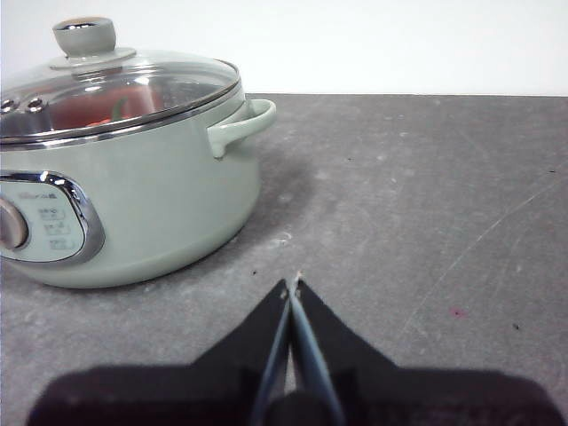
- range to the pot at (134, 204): 281 millimeters.
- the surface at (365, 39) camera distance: 713 millimeters.
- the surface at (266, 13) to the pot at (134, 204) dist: 590 millimeters.
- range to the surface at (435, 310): 287 millimeters.
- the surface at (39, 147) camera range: 252 millimeters.
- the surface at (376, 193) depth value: 435 millimeters.
